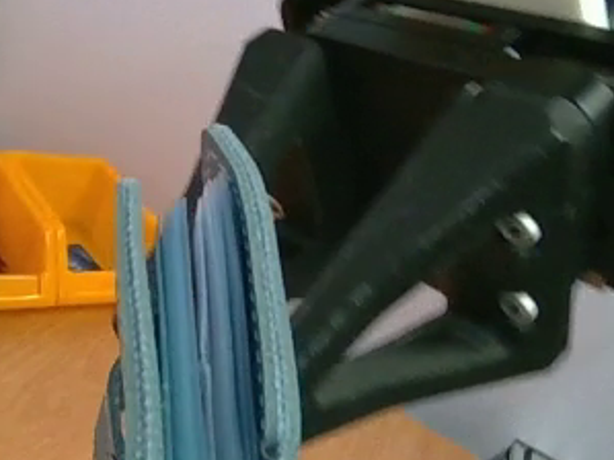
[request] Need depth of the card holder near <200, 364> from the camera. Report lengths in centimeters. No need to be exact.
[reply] Roughly 8 cm.
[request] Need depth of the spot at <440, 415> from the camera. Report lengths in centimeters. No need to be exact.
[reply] Roughly 87 cm.
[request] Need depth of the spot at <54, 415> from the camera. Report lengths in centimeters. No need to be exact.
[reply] Roughly 60 cm.
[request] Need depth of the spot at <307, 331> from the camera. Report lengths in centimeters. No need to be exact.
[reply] Roughly 14 cm.
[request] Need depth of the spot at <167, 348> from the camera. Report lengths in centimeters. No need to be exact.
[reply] Roughly 8 cm.
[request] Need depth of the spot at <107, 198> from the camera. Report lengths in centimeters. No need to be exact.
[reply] Roughly 82 cm.
